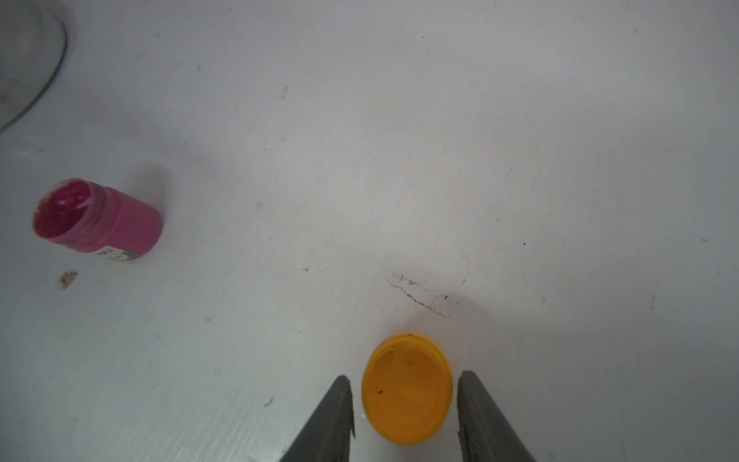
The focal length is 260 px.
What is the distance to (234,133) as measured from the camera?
0.170m

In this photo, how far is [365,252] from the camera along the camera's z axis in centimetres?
13.7

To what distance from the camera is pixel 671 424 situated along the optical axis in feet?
0.344

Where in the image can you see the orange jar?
[407, 404]

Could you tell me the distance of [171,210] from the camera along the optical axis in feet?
0.508

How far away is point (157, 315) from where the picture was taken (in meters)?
0.135

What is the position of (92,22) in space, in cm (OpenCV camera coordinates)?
(-24.9, -17.2, 21.8)

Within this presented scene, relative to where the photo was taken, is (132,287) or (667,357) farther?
(132,287)

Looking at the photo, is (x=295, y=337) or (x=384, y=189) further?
(x=384, y=189)

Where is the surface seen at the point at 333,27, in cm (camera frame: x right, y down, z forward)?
(-4.1, -15.2, 19.6)

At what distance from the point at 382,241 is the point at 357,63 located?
0.127 meters

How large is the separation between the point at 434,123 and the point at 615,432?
0.165 metres

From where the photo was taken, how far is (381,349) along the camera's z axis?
0.304 feet

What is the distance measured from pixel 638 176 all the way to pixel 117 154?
31.9 centimetres

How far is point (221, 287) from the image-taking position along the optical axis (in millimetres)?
137

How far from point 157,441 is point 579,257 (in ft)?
0.709

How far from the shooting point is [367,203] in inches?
5.76
